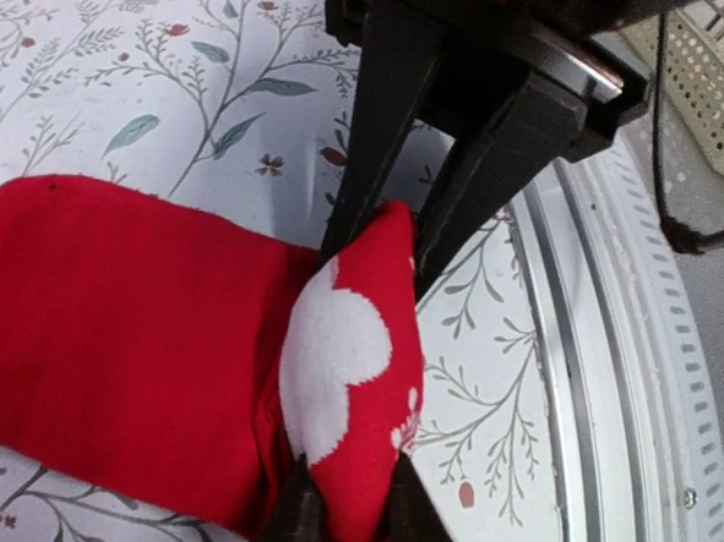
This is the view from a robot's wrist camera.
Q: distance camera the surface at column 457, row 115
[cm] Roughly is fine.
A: 12 centimeters.
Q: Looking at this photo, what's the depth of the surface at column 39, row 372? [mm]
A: 84 millimeters.
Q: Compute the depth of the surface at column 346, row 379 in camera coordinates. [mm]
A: 84 millimeters.
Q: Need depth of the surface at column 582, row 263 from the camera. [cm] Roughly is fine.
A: 17 centimeters.
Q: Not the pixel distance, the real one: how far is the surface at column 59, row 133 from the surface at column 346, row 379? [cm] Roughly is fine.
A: 14 centimeters.
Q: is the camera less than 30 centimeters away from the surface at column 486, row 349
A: Yes.
